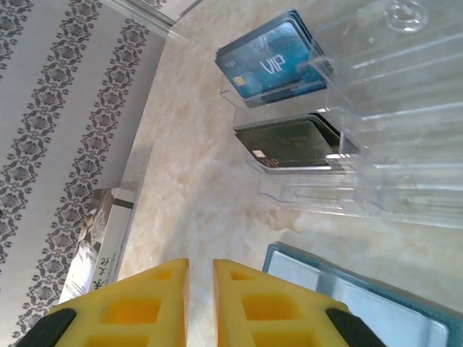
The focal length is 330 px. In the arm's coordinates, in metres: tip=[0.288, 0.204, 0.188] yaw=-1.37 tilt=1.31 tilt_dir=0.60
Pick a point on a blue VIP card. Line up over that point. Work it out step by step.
Blue VIP card: at (261, 63)
Where the gripper would land: right of the image
Error right in the image ≈ -0.022 m
Error up in the image ≈ 0.173 m
Image right, in the arm's axes = (cos(yaw), sin(yaw)) = (cos(-1.37), sin(-1.37)) = (0.199, -0.980)
Image up, in the arm's axes = (-sin(yaw), cos(yaw)) = (0.980, 0.199)
Move = error right * image right + error up * image up = -0.022 * (0.199, -0.980) + 0.173 * (0.980, 0.199) = (0.165, 0.056) m
Target = tip + move = (0.288, 0.204) + (0.165, 0.056) = (0.453, 0.260) m
Length of the move = sqrt(0.165^2 + 0.056^2) = 0.174 m
Lined up already (within 0.02 m)? 0.174 >= 0.02, so no
